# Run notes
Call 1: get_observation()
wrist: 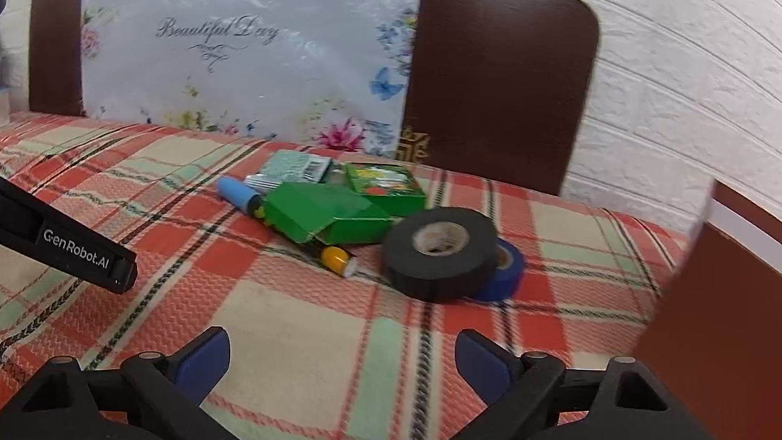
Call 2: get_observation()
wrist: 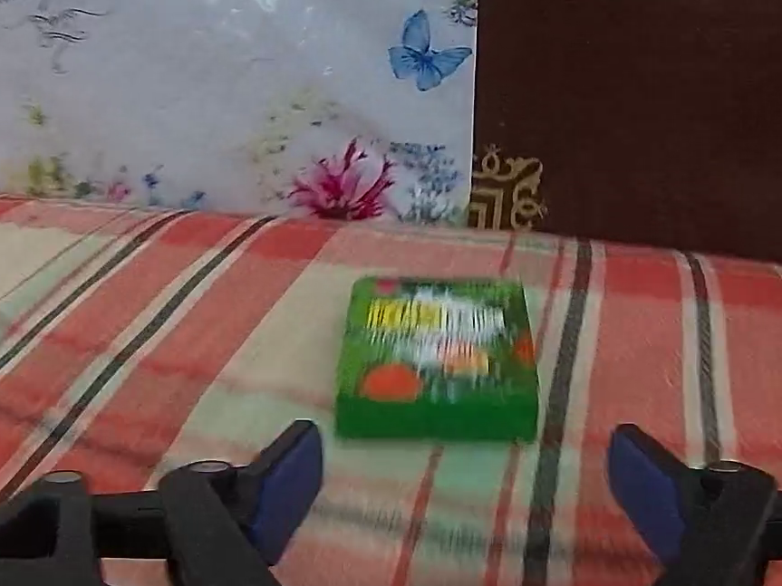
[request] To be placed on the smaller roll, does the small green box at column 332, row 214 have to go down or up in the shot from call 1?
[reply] down
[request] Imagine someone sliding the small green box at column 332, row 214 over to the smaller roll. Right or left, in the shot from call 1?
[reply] right
